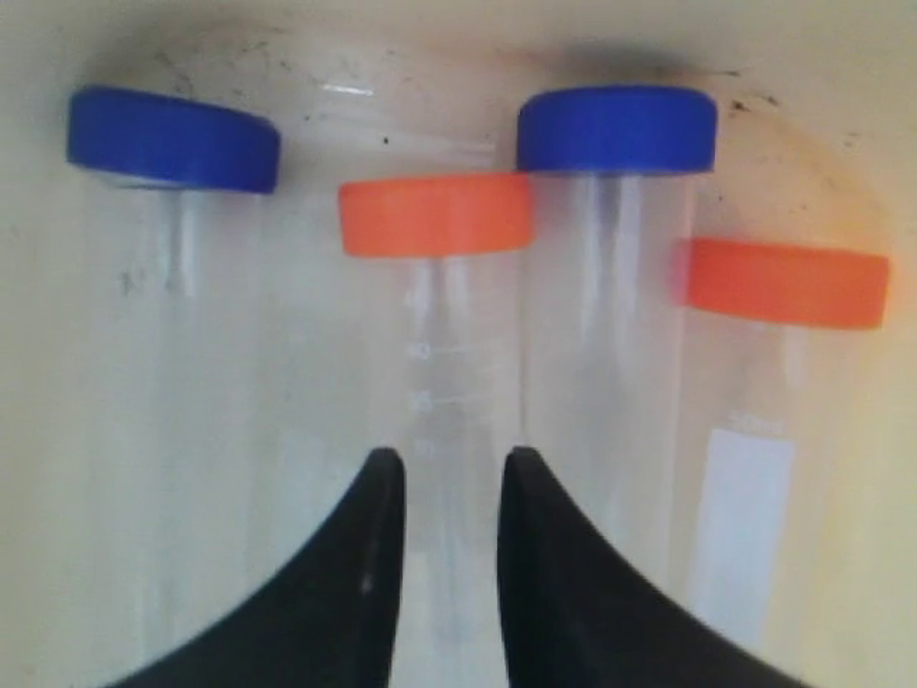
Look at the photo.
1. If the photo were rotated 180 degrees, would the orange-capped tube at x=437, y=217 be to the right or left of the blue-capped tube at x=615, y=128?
Right.
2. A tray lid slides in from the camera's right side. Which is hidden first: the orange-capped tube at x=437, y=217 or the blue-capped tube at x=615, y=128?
The blue-capped tube.
